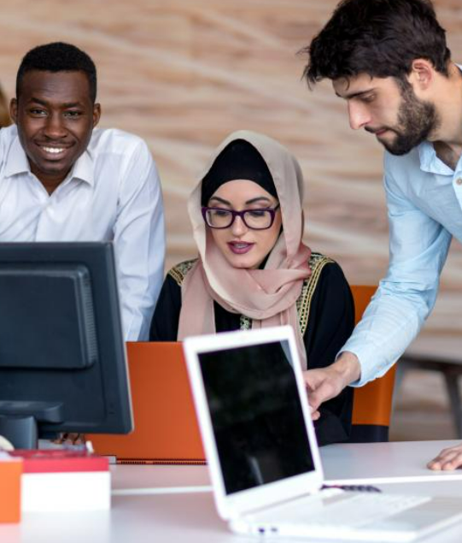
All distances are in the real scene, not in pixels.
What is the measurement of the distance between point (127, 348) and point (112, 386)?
250 millimetres

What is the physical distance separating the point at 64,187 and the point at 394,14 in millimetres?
1081

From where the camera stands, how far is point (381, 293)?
2501mm

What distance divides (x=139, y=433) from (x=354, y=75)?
0.84 meters

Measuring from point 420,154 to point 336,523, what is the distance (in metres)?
1.15

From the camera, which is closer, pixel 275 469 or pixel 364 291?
pixel 275 469

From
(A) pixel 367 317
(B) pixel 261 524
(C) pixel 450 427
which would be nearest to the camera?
(B) pixel 261 524

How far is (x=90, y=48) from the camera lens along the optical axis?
5.35 m

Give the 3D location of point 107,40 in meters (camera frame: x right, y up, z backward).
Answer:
(-0.62, 1.15, -5.37)

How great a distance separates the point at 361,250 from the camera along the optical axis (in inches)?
212

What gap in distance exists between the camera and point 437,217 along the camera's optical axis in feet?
8.12

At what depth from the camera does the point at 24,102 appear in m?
2.79

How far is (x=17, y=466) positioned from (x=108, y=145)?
4.91 ft

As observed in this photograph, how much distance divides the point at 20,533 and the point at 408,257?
126 centimetres

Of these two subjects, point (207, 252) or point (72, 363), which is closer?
point (72, 363)

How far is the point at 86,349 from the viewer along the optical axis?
69.1 inches

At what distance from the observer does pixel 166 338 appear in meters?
2.85

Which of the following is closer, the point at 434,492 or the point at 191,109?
the point at 434,492

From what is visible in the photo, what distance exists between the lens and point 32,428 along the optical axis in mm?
1816

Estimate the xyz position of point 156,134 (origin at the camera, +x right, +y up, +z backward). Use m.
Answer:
(-0.37, 0.68, -5.40)

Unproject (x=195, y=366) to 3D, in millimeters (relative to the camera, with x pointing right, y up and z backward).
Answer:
(-49, -132, -1500)

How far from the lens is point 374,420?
2571mm

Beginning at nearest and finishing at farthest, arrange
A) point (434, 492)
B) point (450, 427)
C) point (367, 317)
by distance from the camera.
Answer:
point (434, 492)
point (367, 317)
point (450, 427)
